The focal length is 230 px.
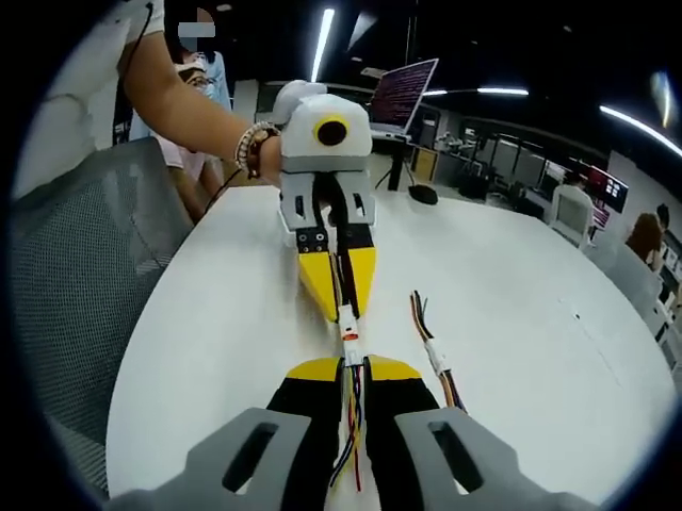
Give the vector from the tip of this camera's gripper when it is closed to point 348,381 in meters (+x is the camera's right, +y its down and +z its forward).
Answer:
(-0.012, 0.014, -0.014)

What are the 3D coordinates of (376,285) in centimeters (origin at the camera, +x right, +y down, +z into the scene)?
(3.0, 2.9, 24.3)

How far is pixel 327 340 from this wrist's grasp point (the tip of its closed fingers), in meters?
0.058

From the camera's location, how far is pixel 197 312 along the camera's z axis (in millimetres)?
172

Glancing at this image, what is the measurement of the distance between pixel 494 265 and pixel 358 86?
6.514m

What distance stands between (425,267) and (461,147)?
17.842ft

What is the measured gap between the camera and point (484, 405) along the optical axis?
5.04 inches

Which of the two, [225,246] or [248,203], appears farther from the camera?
[248,203]

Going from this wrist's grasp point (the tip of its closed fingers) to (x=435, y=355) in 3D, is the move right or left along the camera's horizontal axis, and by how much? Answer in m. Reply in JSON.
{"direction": "right", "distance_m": 0.060}

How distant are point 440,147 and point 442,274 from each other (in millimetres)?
5509

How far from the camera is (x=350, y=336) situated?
0.439 feet

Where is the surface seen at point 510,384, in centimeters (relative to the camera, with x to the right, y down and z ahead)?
(14.7, 11.5, 14.1)

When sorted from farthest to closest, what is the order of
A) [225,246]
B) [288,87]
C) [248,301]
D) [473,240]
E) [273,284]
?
[473,240] → [225,246] → [273,284] → [248,301] → [288,87]

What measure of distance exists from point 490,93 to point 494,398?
5881 millimetres

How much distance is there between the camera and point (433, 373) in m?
0.157

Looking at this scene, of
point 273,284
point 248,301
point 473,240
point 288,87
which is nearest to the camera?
point 288,87

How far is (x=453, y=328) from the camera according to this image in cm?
20.0

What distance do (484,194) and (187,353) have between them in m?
5.182

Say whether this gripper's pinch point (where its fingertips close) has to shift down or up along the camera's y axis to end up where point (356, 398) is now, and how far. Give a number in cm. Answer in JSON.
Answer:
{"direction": "down", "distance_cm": 2.0}

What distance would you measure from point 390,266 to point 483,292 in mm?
130

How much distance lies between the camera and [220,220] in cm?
32.7

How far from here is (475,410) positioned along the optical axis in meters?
0.125

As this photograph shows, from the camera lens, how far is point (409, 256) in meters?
0.307

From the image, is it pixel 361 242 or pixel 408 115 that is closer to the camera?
pixel 361 242

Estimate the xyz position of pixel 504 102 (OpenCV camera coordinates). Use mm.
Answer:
(3553, -3591, 3270)

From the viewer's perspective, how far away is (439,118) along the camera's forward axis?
4624 millimetres

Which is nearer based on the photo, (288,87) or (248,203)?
(288,87)
